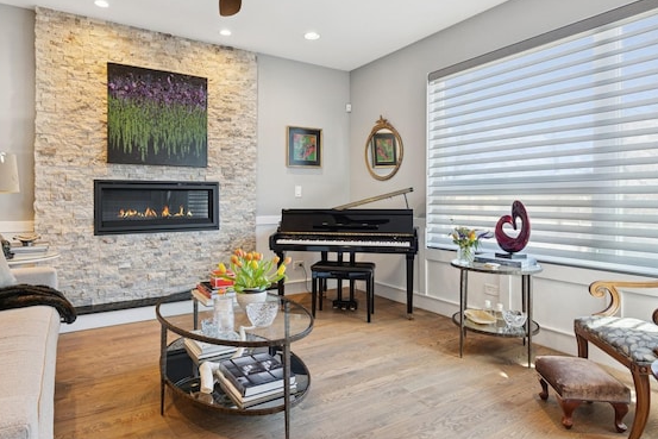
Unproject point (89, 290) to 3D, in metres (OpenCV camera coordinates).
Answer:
(-2.19, 0.65, 3.70)

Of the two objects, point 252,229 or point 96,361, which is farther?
point 252,229

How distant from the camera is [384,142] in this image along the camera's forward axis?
468 centimetres

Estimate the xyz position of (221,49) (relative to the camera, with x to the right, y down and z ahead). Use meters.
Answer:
(-1.14, -1.80, 4.31)

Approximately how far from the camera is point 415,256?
168 inches

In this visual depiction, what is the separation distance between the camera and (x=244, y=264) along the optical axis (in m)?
2.06

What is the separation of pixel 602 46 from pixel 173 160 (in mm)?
3691

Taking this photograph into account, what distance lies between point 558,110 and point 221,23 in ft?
9.74

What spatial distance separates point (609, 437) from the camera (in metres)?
1.97

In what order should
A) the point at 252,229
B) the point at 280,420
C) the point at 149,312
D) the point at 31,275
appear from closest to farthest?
the point at 280,420
the point at 31,275
the point at 149,312
the point at 252,229

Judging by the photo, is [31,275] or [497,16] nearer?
[31,275]

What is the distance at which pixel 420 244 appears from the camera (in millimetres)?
4215

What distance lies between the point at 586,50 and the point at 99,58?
3995mm

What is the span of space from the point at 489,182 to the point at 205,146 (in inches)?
110

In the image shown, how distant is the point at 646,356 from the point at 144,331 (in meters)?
3.42

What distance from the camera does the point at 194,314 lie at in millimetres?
2180

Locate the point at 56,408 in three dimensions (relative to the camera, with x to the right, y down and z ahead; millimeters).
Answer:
(-1463, 1016, 2166)

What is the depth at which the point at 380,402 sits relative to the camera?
227cm

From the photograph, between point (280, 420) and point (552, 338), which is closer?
point (280, 420)

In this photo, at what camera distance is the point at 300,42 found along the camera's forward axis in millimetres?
4238

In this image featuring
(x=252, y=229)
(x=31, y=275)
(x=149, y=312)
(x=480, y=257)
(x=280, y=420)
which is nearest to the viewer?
(x=280, y=420)

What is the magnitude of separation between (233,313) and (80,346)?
171 cm

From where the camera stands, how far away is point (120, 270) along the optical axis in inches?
151
